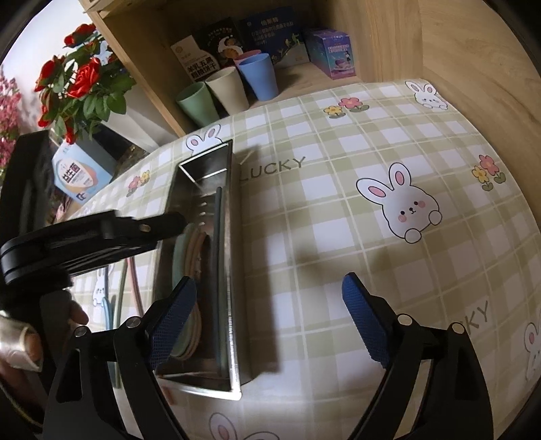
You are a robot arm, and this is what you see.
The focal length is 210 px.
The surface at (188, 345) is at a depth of 15.9 centimetres.
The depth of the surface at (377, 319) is 7.1 centimetres.
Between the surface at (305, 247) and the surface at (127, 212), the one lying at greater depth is the surface at (127, 212).
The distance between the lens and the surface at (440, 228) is 15.8 centimetres.
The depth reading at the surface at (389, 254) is 16.8 centimetres.
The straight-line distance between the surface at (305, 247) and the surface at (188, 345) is 14.6 centimetres.
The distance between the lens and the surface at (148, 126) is 36.9 centimetres.
